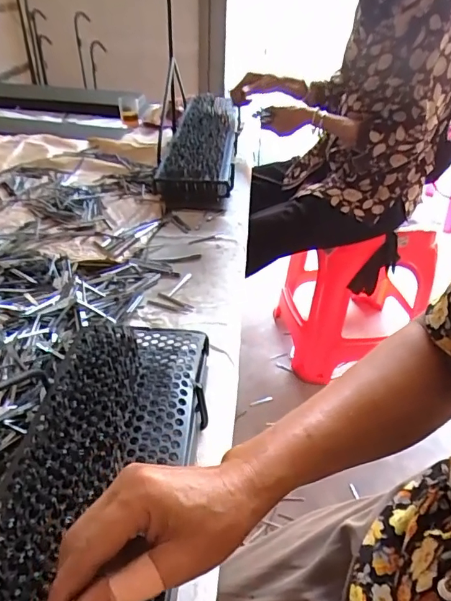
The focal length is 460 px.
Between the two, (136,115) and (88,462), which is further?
(136,115)

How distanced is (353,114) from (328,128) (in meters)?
0.071

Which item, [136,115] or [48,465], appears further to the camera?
[136,115]

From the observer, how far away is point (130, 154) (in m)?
1.168

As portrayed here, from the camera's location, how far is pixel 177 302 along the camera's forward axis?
26.58 inches

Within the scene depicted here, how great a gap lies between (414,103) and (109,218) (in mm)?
649

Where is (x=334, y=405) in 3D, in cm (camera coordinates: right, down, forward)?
(8.0, 7.8, 33.9)

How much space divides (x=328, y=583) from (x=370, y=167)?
34.93 inches

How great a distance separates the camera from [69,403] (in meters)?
0.419

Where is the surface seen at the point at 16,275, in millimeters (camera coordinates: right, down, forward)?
(-297, -35, 653)

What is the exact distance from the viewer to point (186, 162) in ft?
2.985

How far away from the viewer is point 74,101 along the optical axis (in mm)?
1453

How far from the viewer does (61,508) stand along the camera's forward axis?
1.110ft

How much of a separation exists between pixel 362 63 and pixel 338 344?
72.2cm

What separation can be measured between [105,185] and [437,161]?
2.556 ft

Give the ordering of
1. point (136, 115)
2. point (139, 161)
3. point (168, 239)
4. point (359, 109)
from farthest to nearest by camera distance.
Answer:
point (136, 115), point (139, 161), point (359, 109), point (168, 239)

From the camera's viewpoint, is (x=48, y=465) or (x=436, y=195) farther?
(x=436, y=195)

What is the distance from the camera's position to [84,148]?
3.926ft

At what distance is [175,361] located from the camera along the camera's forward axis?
0.470 m

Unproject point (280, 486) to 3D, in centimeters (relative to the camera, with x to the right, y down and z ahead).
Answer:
(3.5, 11.9, 29.4)

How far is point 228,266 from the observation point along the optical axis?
2.524 feet

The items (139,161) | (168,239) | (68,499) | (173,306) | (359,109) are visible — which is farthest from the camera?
(139,161)

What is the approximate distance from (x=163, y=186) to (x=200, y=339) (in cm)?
44.9
